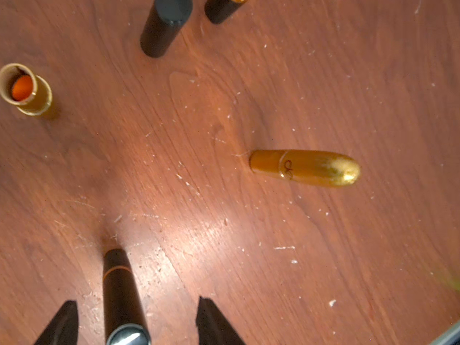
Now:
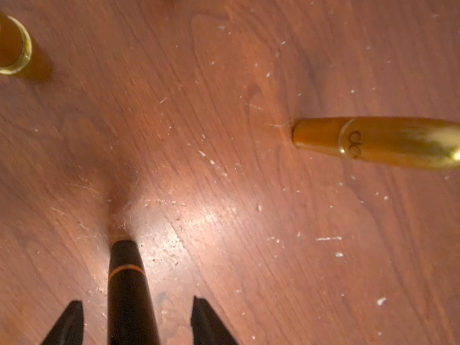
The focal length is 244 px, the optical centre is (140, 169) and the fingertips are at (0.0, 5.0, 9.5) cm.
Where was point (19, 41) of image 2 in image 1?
[45, 94]
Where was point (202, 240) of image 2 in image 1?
[181, 249]
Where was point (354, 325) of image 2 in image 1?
[312, 325]
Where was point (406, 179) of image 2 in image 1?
[341, 198]
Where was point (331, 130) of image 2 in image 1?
[274, 159]
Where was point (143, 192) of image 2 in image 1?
[131, 208]
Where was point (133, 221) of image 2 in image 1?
[123, 232]
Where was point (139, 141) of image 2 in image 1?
[128, 166]
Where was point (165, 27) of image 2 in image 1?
[149, 80]
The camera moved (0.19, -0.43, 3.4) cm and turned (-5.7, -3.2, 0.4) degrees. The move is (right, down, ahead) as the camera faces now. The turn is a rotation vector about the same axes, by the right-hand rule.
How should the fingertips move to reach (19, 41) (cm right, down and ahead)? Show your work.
Match in image 1: (45, 94)
Lens distortion: small
Without the rotation = (45, 94) rotated by (5.7, 3.2, -0.4) degrees = (57, 69)
Disparity in x = 57 - 19 = 38 px
Pixels from centre = 57 - 140 = -83 px
Depth = (focal length × move right - pixels from centre × move ahead) / disparity = (244 × 0.19 - (-83) × 3.4) / 38 = (46.36 - (-282.2)) / 38 = 328.56 / 38 = 8.6 cm
Right of the camera ≈ -4.3 cm
Down from the camera ≈ -4.3 cm
From the fingertips = (right, down, depth) - fingertips = (-4.3, -4.3, 8.6) - (0.0, 5.0, 9.5) = (-4.3, -9.3, -0.9) cm
Between the fingers? no
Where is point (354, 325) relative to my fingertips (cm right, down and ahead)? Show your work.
Match in image 1: (312, 325)
Lens distortion: small
Without the rotation = (312, 325) rotated by (5.7, 3.2, -0.4) degrees = (324, 297)
Disparity in x = 324 - 354 = -30 px
Pixels from centre = 324 - 140 = 184 px
Depth = (focal length × move right - pixels from centre × move ahead) / disparity = (244 × 0.19 - 184 × 3.4) / (-30) = (46.36 - 625.6) / (-30) = -579.24 / (-30) = 19.3 cm
Right of the camera ≈ 17.0 cm
Down from the camera ≈ 11.6 cm
From the fingertips = (right, down, depth) - fingertips = (17.0, 11.6, 19.3) - (0.0, 5.0, 9.5) = (17.0, 6.6, 9.8) cm
Between the fingers? no
